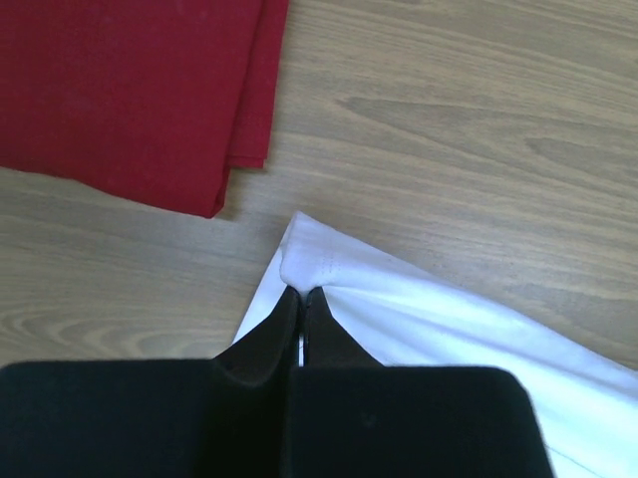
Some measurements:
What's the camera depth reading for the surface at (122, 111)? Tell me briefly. Around 17.7 centimeters.
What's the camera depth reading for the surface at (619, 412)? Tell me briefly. Around 23.1 centimeters.
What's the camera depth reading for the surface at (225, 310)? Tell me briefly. Around 23.5 centimeters.
